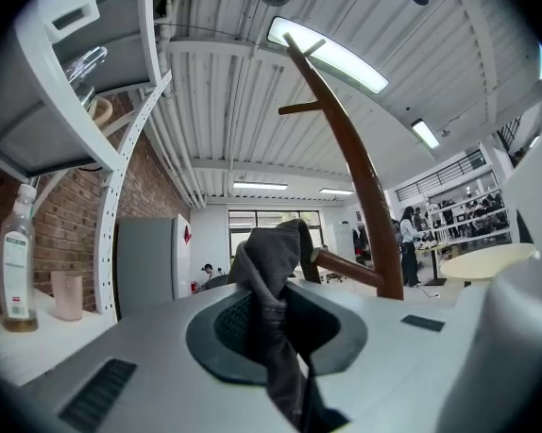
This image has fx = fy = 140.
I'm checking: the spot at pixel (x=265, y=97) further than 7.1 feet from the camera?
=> No.
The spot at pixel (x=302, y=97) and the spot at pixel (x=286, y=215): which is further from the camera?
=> The spot at pixel (x=286, y=215).
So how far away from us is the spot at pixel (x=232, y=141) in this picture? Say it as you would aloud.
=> Seven feet.
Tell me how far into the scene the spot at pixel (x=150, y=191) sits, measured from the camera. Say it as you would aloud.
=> Five feet.
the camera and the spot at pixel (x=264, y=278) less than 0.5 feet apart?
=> Yes.
